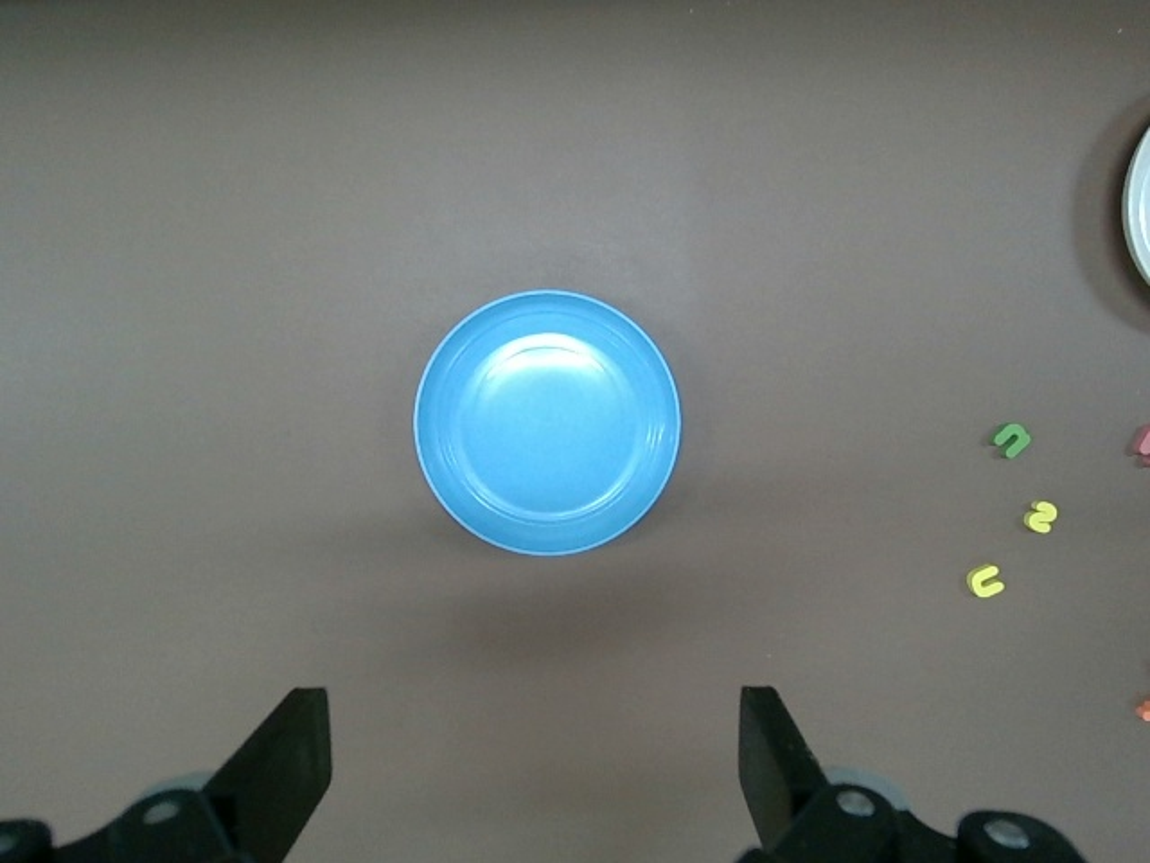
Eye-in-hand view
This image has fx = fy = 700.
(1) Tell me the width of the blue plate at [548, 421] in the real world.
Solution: It's about 19.7 centimeters across.
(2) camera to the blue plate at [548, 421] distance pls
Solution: Maybe 53.4 centimeters.
